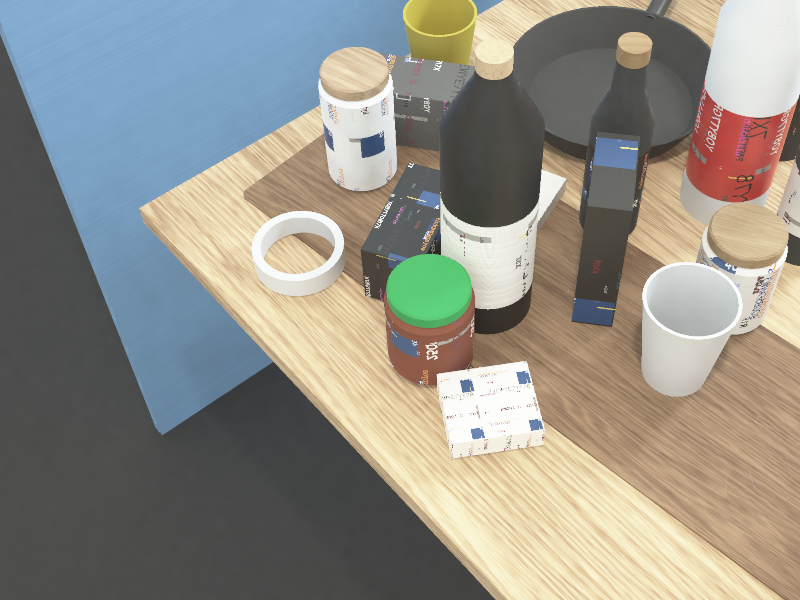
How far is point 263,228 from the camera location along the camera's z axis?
3.816 feet

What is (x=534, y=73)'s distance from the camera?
1.32m

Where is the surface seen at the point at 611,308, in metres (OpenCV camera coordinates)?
(0.200, 0.008, 1.075)

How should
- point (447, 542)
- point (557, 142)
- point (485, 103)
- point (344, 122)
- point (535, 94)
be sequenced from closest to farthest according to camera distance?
1. point (485, 103)
2. point (447, 542)
3. point (344, 122)
4. point (557, 142)
5. point (535, 94)

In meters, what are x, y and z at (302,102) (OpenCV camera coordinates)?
(-0.140, -0.284, 1.633)

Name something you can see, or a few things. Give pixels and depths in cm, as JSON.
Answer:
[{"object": "jar", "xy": [358, 118], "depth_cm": 113.3}]

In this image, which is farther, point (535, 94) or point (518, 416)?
point (535, 94)

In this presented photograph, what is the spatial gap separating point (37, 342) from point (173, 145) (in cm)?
69.2

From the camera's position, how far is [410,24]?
127.9 cm

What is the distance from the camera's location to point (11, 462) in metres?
1.89

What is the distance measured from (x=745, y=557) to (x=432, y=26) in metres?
0.69

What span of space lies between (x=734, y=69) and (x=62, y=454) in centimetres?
131.4

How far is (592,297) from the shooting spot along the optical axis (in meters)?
1.07

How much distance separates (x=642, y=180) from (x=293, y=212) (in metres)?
0.35

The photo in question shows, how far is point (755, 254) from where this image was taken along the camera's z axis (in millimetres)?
1001

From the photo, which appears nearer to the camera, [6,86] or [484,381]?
[484,381]

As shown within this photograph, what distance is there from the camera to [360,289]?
114.3 centimetres

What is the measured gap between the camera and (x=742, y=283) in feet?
3.35
